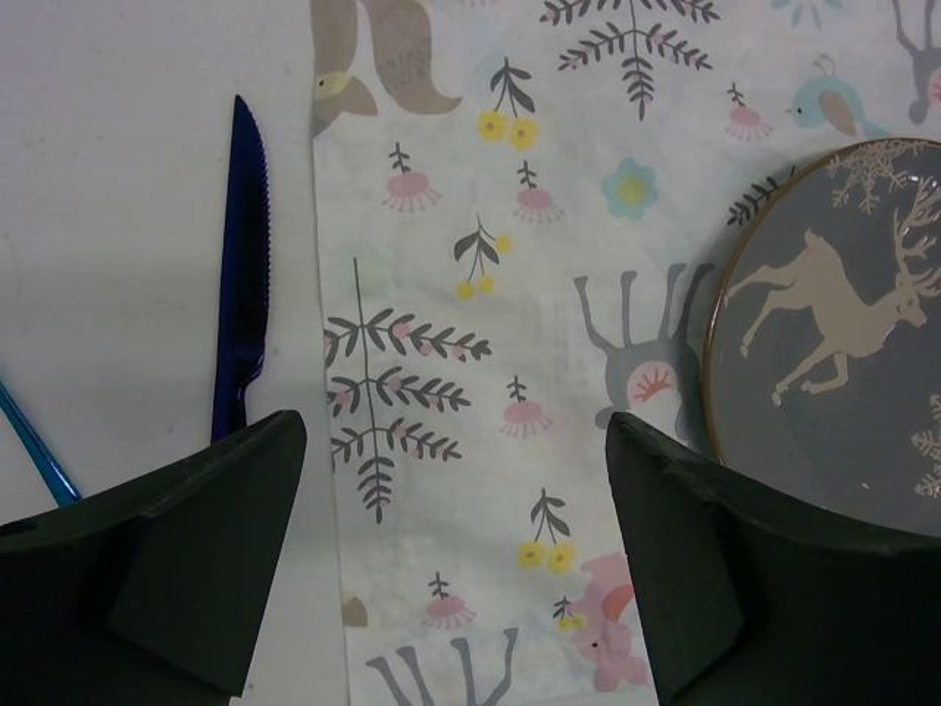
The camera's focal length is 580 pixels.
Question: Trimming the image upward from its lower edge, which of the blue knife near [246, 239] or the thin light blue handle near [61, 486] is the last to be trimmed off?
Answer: the blue knife

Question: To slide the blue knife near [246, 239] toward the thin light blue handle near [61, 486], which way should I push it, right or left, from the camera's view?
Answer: left

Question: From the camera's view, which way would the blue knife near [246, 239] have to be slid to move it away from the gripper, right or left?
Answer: left

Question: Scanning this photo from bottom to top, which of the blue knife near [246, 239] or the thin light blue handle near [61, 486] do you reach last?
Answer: the blue knife

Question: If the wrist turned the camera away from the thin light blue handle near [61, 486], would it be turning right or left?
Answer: right

